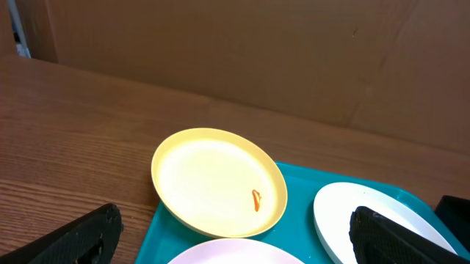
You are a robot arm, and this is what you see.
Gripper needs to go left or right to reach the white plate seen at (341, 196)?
Right
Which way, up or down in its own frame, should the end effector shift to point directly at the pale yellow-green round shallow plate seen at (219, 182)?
Down
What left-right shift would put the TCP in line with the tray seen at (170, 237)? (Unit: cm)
Left by 7.0 cm
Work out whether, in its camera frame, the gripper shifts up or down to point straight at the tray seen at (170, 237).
Down
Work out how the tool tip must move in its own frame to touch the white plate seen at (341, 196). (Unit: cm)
Right by 16.2 cm, down by 17.6 cm, forward by 21.3 cm
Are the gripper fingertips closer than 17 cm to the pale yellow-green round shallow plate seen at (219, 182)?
No
